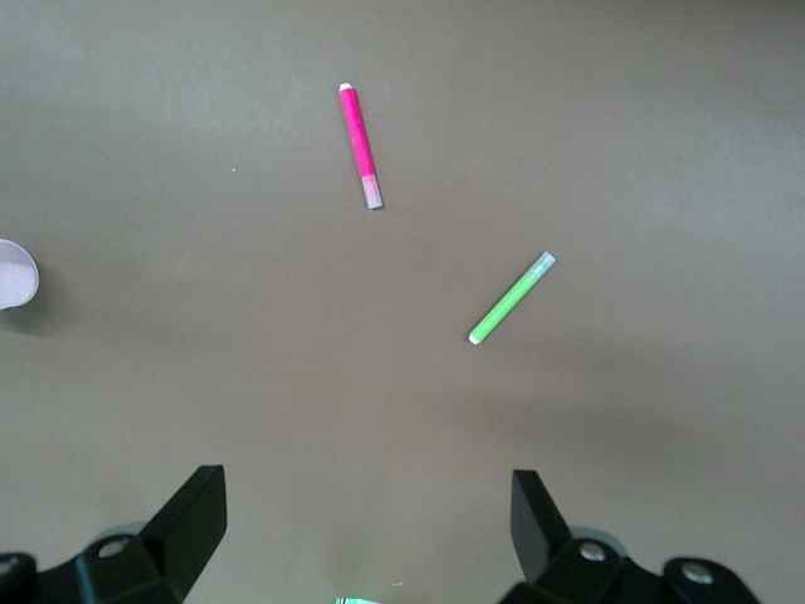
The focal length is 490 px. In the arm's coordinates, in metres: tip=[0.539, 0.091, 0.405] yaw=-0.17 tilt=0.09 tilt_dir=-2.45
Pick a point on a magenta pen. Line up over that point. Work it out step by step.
Magenta pen: at (357, 144)
Going straight down, the gripper lands at: (413, 290)
Offset right in the image ≈ -0.058 m
Offset up in the image ≈ 0.162 m
Image right, in the arm's axes = (cos(yaw), sin(yaw)) = (cos(-0.17), sin(-0.17)) = (0.986, -0.169)
Image up, in the arm's axes = (-sin(yaw), cos(yaw)) = (0.169, 0.986)
Move = offset right × image right + offset up × image up = -0.058 × (0.986, -0.169) + 0.162 × (0.169, 0.986) = (-0.030, 0.170) m
Target = tip + move = (0.539, 0.091) + (-0.030, 0.170) = (0.509, 0.261) m
Distance to move = √((-0.030)² + 0.170²) = 0.173 m
Already lined up (within 0.02 m)? 0.173 ≥ 0.02, so no
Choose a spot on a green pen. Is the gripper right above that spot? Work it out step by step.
Green pen: at (511, 297)
Going straight down, the gripper lands at: (413, 290)
Offset right in the image ≈ 0.110 m
Offset up in the image ≈ -0.007 m
Image right, in the arm's axes = (cos(yaw), sin(yaw)) = (cos(-0.17), sin(-0.17)) = (0.986, -0.169)
Image up, in the arm's axes = (-sin(yaw), cos(yaw)) = (0.169, 0.986)
Move = offset right × image right + offset up × image up = 0.110 × (0.986, -0.169) + (-0.007) × (0.169, 0.986) = (0.107, -0.025) m
Target = tip + move = (0.539, 0.091) + (0.107, -0.025) = (0.646, 0.066) m
Distance to move = √(0.107² + (-0.025)²) = 0.110 m
Lined up (within 0.02 m)? 0.110 ≥ 0.02, so no
